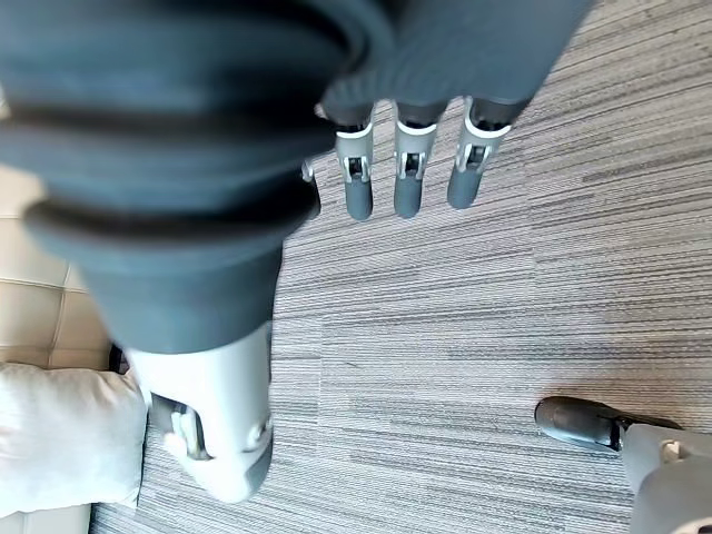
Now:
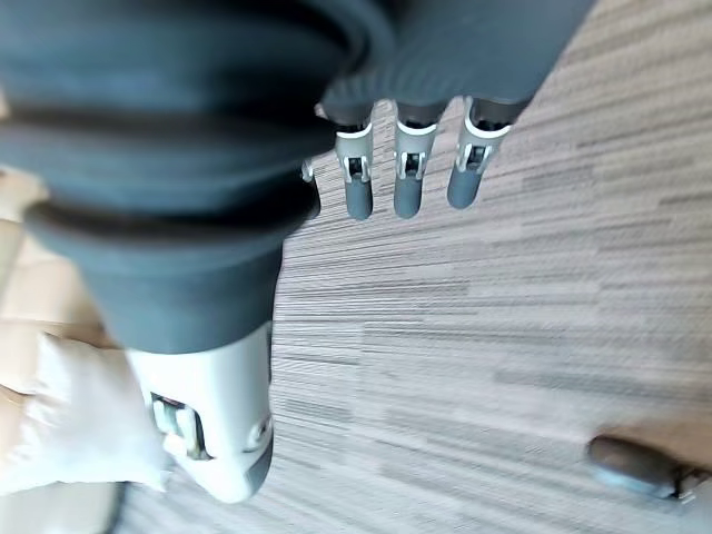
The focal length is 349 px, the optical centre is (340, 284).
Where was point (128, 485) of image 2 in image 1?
[98, 506]
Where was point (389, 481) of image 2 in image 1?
[360, 466]
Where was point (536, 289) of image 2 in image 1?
[480, 269]
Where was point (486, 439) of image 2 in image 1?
[446, 415]
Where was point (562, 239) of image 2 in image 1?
[499, 219]
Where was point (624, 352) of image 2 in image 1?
[560, 319]
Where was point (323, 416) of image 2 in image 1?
[291, 412]
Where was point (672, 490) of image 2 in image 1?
[613, 436]
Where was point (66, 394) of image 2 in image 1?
[15, 421]
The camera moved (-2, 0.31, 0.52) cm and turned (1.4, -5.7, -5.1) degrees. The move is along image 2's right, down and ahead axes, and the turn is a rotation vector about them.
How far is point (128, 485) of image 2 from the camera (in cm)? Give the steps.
Match in image 1: (98, 506)
Lens distortion: small
With the camera's turn undone = (98, 506) rotated by (-1.4, 5.7, 5.1) degrees = (125, 484)
Shift in x = 125 − 128 = -3 px, too small to triangulate
Depth by eye ≈ 114.2 cm
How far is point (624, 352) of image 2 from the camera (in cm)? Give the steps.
Match in image 1: (560, 319)
Lens distortion: small
With the camera's turn undone = (560, 319) rotated by (-1.4, 5.7, 5.1) degrees = (608, 353)
Shift in x = 608 − 624 = -16 px
Pixels from centre = 608 − 340 = 268 px
Depth = (focal length × move right − pixels from centre × move ahead) ÷ shift = (349 × (-2) − 268 × 0.52) ÷ (-16) = (-698 − 139.36) ÷ (-16) = -837.36 ÷ (-16) = 52.3 cm
